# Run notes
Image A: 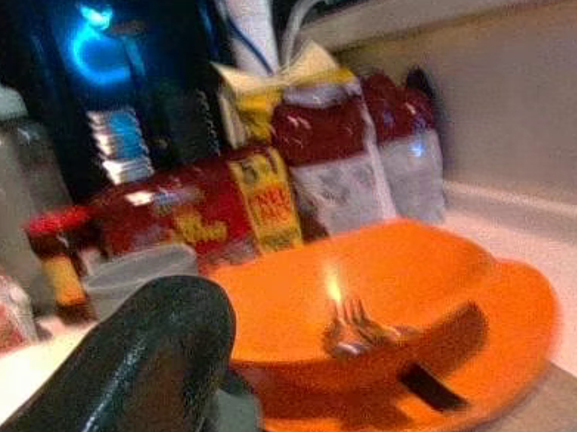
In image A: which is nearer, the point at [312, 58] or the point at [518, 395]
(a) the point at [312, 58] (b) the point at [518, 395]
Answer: b
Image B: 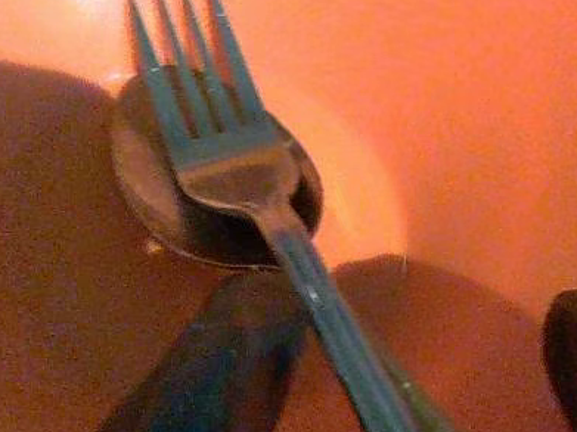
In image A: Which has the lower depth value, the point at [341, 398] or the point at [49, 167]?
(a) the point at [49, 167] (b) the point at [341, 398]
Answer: b
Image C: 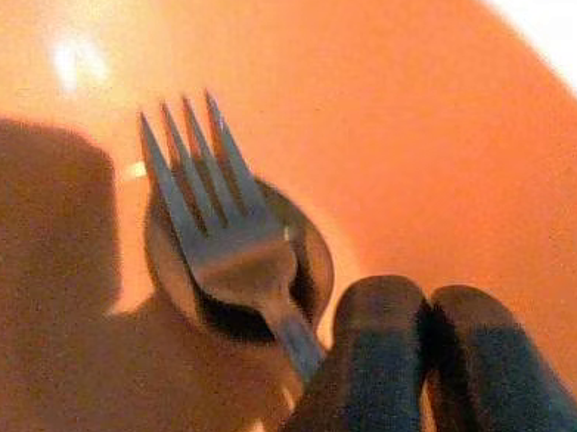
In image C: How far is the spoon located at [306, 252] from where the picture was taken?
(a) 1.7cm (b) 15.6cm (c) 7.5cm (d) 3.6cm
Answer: b
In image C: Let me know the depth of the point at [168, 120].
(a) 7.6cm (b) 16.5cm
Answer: b
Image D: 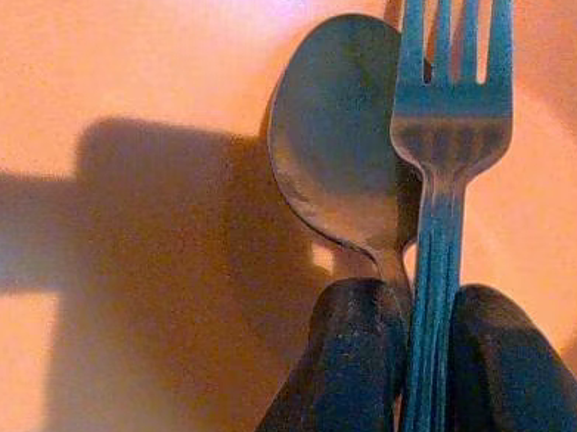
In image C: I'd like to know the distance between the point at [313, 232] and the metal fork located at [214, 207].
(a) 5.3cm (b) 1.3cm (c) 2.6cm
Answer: c
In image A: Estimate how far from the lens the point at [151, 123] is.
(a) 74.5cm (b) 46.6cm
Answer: a
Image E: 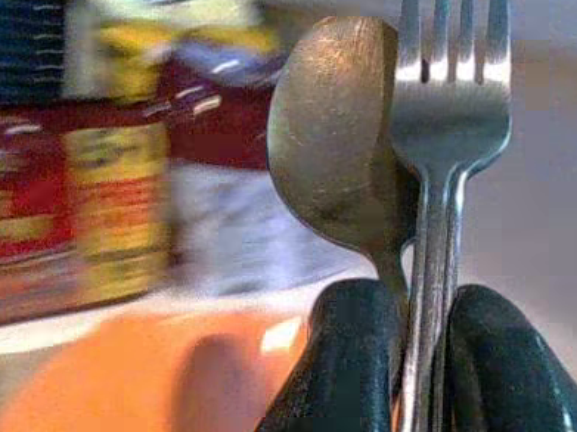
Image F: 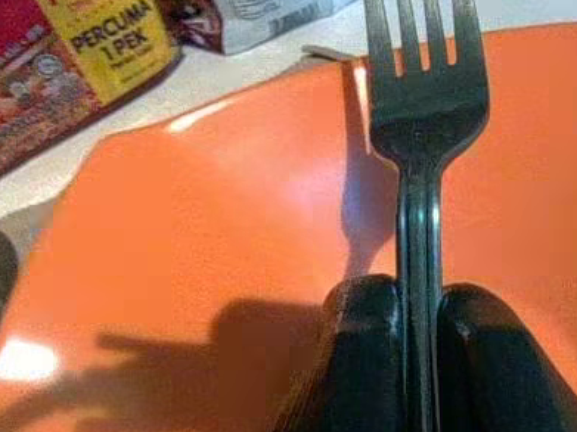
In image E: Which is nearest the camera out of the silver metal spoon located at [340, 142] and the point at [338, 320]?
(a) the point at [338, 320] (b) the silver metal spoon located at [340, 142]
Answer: a
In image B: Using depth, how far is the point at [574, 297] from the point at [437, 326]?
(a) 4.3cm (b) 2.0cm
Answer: a
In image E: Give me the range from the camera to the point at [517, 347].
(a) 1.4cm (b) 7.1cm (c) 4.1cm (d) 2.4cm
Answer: b
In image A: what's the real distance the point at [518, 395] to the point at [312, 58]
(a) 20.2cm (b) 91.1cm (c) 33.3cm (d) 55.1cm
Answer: d
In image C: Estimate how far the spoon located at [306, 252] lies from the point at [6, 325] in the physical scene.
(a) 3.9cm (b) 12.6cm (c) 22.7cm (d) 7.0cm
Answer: d
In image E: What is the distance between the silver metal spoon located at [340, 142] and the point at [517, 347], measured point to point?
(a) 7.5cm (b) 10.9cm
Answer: a
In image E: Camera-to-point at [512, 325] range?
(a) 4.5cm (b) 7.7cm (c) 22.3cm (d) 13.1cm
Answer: b
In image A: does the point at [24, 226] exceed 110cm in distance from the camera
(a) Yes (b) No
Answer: b
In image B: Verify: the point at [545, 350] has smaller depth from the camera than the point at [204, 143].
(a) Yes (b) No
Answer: a
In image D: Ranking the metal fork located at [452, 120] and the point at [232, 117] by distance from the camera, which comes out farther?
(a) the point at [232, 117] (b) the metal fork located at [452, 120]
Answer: a
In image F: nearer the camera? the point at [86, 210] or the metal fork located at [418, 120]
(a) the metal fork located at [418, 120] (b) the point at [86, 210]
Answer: a
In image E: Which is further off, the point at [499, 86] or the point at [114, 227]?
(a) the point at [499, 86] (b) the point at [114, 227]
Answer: b
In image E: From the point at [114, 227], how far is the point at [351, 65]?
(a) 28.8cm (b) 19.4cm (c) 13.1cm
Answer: a
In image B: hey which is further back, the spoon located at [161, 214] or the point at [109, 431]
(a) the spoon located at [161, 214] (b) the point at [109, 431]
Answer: a
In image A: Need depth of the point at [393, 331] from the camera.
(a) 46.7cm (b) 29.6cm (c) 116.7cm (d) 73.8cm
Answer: b
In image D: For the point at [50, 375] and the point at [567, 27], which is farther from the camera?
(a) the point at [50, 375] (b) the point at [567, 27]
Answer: b
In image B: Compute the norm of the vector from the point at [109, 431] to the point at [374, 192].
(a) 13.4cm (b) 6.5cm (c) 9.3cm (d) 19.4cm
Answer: c
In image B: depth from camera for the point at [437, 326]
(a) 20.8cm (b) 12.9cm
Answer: b
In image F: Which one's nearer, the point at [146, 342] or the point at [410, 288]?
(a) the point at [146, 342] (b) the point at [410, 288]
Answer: b
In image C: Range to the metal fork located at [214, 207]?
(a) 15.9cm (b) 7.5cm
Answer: a
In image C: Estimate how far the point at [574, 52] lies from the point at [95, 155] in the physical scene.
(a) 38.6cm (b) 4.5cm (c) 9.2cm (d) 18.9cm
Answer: d
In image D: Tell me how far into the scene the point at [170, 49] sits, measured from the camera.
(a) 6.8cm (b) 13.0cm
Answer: b
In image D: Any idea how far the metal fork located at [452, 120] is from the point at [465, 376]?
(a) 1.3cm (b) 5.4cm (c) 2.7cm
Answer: b
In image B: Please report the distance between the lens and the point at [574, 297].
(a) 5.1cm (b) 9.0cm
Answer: b
